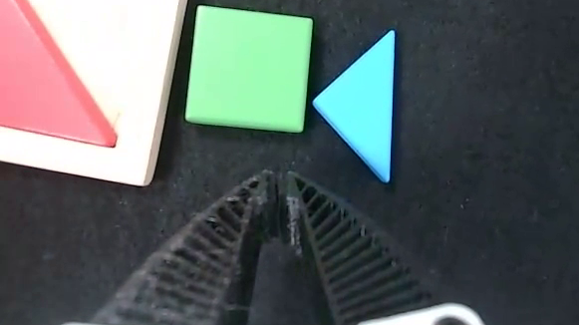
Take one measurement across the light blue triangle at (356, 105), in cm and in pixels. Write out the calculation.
True size ≈ 2.6 cm
Endpoints: (313, 104), (393, 106)
Size in pixels = √((393 - 313)² + (106 - 104)²) = 80 px
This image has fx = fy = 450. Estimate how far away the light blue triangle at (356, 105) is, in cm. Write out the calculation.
Depth = focal length × true size / size in pixels = 450 × 2.6 / 80 = 14.6 cm
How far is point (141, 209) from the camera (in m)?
0.147
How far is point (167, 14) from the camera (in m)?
0.145
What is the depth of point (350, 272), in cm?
9.3
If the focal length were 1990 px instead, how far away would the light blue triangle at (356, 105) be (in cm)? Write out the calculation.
Depth = focal length × true size / size in pixels = 1990 × 2.6 / 80 = 64.7 cm
